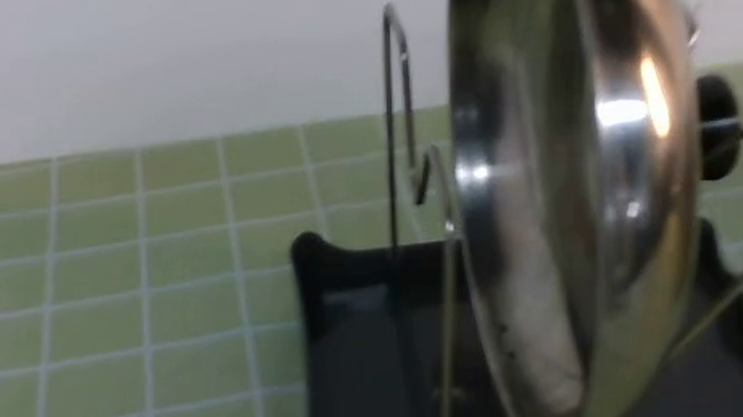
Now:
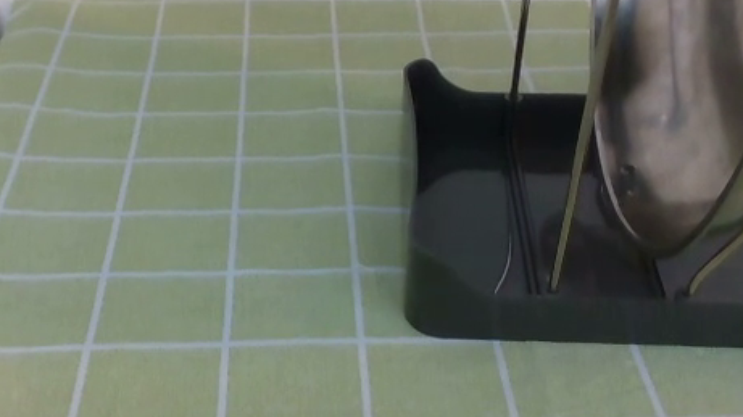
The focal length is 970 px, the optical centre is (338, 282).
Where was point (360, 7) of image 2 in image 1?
[245, 142]
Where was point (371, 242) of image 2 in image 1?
out of view
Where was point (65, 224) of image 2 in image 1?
out of view
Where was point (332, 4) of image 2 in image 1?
[220, 142]
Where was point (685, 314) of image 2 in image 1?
out of view
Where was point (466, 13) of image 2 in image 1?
[346, 136]
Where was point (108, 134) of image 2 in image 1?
[19, 338]
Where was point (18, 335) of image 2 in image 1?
out of view
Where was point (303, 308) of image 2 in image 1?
out of view
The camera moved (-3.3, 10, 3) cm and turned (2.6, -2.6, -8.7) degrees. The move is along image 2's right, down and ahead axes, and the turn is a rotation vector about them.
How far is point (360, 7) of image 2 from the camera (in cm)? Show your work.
In image 1: (245, 142)
Lens distortion: small
Corrected for the turn = (245, 142) rotated by (-2.6, 2.6, 8.7) degrees = (308, 178)
Parallax in y = 178 − 7 = 171 px
Pixels from centre = 178 − 282 = -104 px
Depth = (focal length × move down − pixels from centre × move ahead) / parallax = (970 × 10 − (-104) × 3) / 171 = (9700 − (-312)) / 171 = 10012 / 171 = 58.5 cm
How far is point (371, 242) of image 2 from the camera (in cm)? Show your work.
In image 1: out of view, so can't triangulate
Depth ≈ 41.1 cm
